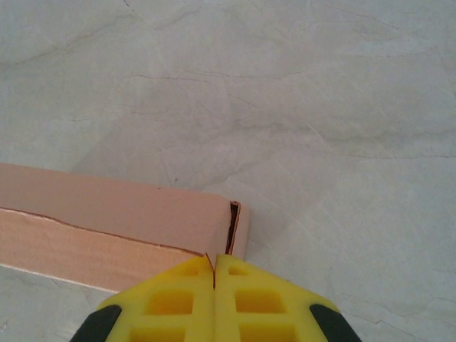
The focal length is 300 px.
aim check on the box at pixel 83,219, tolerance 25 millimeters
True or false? False.
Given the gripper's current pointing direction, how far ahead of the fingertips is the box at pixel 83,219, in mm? Approx. 18 millimeters.
